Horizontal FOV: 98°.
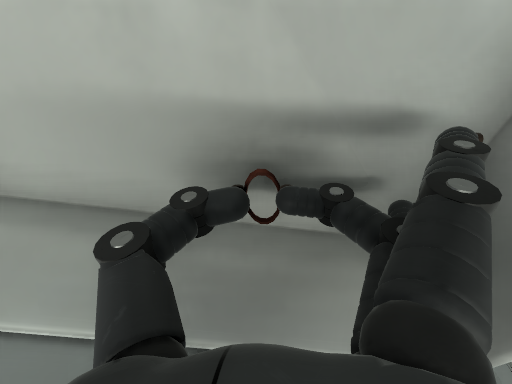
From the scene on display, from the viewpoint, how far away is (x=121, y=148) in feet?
0.50

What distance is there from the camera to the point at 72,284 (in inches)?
5.44

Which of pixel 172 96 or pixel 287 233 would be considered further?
pixel 287 233

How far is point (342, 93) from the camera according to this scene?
124 mm

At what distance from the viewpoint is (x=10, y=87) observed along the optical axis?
12.9cm

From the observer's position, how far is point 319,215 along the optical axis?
0.359ft

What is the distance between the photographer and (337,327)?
0.14 m

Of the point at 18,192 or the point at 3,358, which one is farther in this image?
the point at 18,192

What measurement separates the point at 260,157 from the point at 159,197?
0.09 meters

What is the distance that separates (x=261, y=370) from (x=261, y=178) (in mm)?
137

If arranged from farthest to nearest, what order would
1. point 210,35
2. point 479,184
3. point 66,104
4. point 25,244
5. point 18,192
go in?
point 18,192 > point 25,244 > point 66,104 > point 210,35 > point 479,184

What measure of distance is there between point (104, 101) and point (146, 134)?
2.8cm

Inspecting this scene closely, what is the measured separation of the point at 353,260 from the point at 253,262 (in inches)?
3.15

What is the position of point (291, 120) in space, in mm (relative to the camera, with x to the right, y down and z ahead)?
(21, -43, 135)

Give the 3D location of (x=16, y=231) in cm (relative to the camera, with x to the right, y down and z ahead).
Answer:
(-17.2, 2.8, 16.1)

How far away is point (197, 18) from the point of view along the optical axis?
0.11m

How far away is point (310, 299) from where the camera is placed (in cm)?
14.9

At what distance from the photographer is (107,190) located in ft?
0.58

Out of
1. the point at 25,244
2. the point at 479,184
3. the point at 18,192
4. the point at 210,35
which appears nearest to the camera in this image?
the point at 479,184

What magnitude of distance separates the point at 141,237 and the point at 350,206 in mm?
88

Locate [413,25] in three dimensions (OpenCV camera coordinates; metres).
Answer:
(0.073, -0.077, 0.104)

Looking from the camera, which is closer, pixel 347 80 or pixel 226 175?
pixel 347 80

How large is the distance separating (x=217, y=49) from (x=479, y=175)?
0.12 meters
